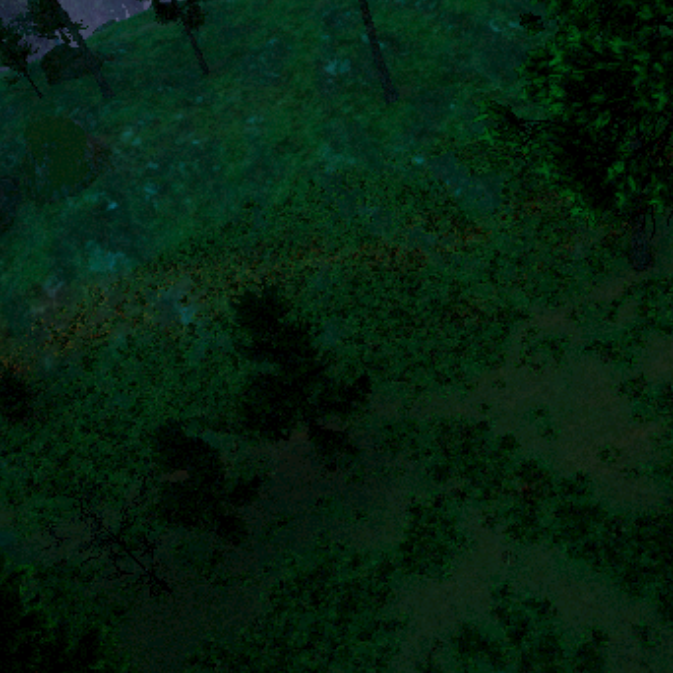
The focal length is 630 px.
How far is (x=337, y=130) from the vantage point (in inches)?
1615

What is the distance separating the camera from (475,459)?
79.6 ft

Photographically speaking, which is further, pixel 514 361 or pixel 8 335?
pixel 8 335

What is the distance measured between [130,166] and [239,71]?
36.7 ft

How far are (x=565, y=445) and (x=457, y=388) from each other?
19.1ft

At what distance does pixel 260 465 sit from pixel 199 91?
31.0 metres

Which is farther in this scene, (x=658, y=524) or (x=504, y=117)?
(x=658, y=524)

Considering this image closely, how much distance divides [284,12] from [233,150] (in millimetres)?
17145

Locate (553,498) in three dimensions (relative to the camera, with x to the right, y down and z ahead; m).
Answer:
(7.84, 5.84, 21.59)

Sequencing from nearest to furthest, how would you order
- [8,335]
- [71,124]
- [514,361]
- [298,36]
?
[514,361] → [8,335] → [71,124] → [298,36]

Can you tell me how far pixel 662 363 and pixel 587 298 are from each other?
5.39 meters

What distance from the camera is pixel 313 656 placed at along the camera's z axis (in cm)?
1960

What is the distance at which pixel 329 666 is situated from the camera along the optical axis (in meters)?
19.3

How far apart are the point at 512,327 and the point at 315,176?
16.8 m

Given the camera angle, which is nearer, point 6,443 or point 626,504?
point 626,504

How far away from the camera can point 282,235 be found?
3741cm

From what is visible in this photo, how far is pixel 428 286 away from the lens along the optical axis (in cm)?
3230

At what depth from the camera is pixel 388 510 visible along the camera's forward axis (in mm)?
23254

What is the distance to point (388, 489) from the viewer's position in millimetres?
24184

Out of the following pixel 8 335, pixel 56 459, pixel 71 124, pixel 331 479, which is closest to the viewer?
pixel 331 479

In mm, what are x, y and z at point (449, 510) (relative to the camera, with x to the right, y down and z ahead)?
(4226, 6456, 22546)

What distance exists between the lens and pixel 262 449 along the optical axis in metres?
28.1

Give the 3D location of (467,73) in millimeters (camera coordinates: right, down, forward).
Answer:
(8772, -17133, 41947)
